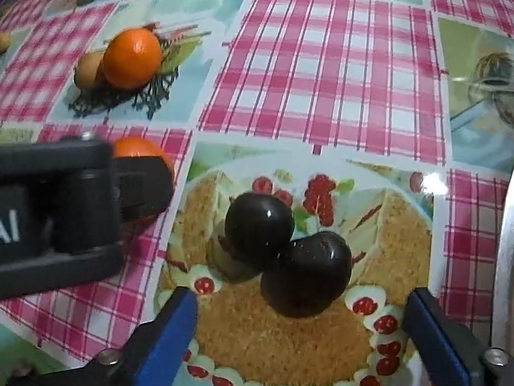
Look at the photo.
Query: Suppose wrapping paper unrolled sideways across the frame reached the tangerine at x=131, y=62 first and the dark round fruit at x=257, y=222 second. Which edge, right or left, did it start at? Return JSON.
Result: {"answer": "left"}
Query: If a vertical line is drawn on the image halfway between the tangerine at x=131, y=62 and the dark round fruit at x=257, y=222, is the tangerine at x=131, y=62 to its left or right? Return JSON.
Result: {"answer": "left"}
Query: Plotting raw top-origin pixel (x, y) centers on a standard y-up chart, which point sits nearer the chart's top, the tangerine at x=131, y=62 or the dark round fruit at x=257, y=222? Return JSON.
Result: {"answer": "the dark round fruit"}
